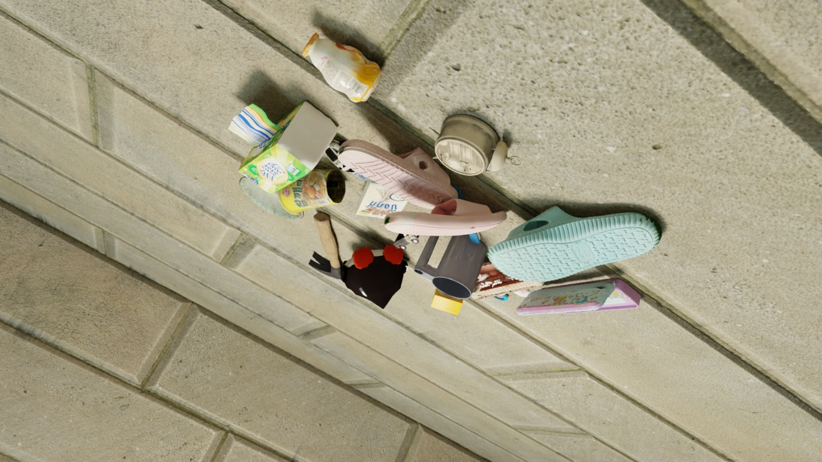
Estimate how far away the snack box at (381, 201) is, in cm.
111.1
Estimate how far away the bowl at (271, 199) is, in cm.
130.6
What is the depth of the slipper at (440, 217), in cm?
99.8
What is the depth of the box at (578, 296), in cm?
113.7
